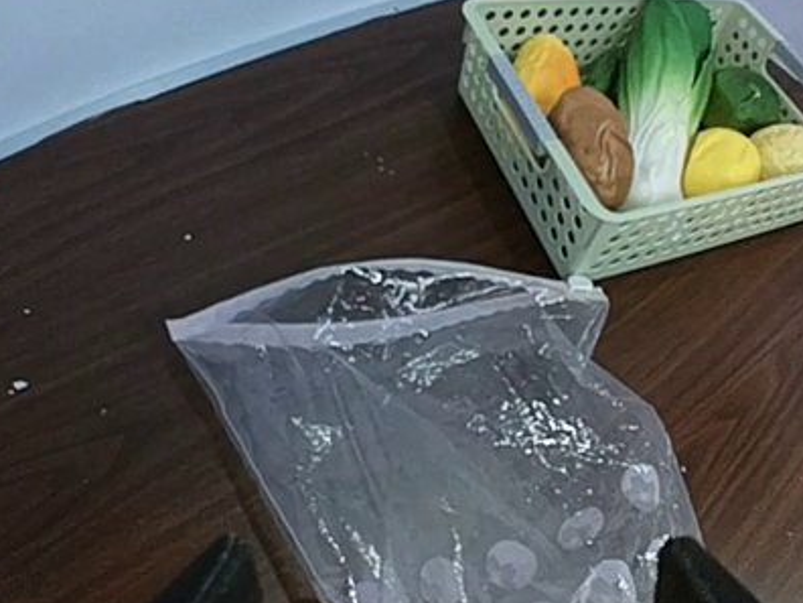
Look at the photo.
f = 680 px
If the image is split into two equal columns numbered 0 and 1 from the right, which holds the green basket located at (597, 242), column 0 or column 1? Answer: column 0
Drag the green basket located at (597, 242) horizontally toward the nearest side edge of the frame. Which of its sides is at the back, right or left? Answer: left
